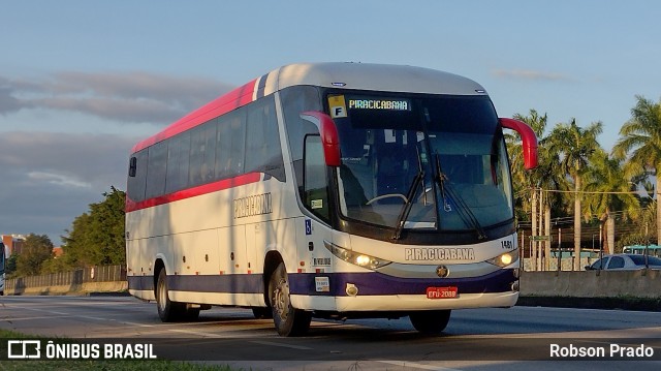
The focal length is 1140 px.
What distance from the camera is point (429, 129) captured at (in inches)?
589

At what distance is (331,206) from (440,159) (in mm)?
1555

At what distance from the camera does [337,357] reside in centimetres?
1294

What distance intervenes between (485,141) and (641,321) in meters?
5.57

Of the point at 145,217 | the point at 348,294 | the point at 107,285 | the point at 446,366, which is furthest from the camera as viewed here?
the point at 107,285

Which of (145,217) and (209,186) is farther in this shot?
(145,217)

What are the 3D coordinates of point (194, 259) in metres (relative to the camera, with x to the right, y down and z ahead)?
(-2.41, 1.32, 20.25)

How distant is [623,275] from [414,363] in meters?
17.7

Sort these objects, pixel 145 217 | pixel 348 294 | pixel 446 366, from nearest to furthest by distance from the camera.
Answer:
pixel 446 366 < pixel 348 294 < pixel 145 217

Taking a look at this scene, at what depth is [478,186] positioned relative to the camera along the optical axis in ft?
48.5

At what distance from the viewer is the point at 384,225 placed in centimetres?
1421

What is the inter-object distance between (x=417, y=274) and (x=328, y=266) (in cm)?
115

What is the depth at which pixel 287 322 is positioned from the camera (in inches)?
628

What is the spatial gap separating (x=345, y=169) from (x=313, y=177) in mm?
591

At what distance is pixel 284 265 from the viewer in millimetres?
15898

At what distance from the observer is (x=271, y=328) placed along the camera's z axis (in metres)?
18.8

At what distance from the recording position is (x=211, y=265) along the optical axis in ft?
63.2

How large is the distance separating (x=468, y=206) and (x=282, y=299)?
3.14 m

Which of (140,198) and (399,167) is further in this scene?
(140,198)

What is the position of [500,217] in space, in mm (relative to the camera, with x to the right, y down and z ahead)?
(2203, 415, 14789)

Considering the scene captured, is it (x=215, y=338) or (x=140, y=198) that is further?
(x=140, y=198)

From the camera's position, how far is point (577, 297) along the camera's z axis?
29188 millimetres

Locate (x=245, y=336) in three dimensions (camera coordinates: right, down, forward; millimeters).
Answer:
(-1257, 2225, 16828)
